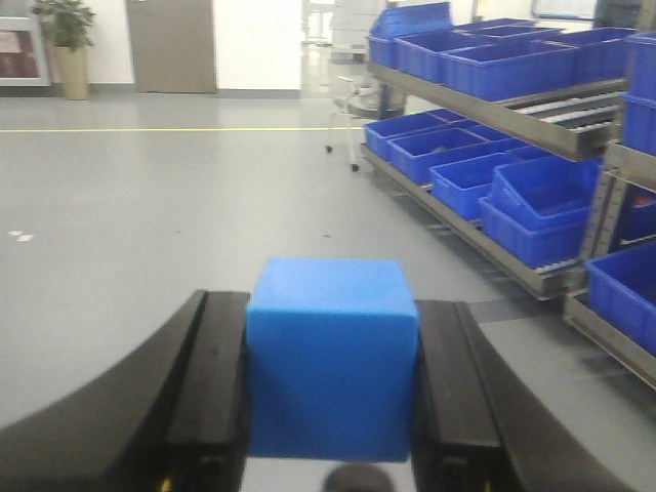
Tell me the depth offset from pixel (x=455, y=256) to pixel (x=435, y=34).

1.2 feet

How much more remote from the camera is pixel (x=267, y=251) than the light blue matte cube seen at (x=330, y=370)?

7.4 feet

i need the depth for pixel (x=97, y=157)

11.5 feet

Where along the depth axis is pixel (x=468, y=85), counting from the camera?

7.0 feet

Order pixel (x=475, y=74) and pixel (x=141, y=236) by distance to the camera: which is closest?

Pixel (x=475, y=74)

